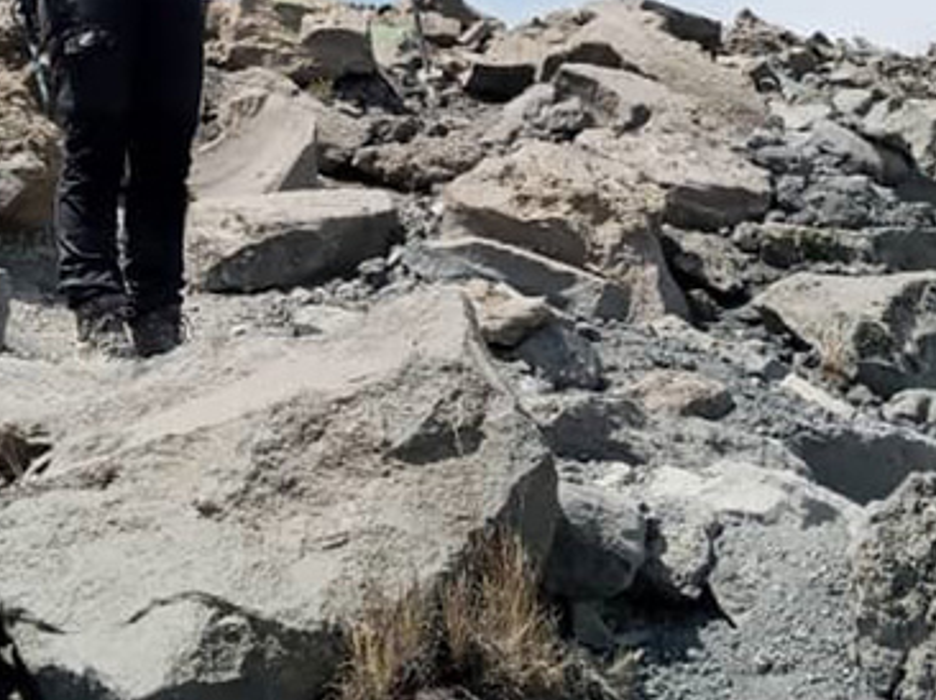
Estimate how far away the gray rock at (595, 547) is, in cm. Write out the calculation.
Endpoints: (594, 486), (594, 600)
Real size: about 29.8 cm
Apparent size = 600 - 486 = 114 px
Focal length: about 1980 px
Depth = focal length * real size / apparent size = 1980 * 29.8 / 114 = 517.6 cm
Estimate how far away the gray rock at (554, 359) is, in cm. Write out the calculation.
Endpoints: (538, 328), (600, 390)
Real size: about 34.7 cm
Apparent size = sqrt((600 - 538)^2 + (390 - 328)^2) = 88 px
Depth = focal length * real size / apparent size = 1980 * 34.7 / 88 = 780.8 cm
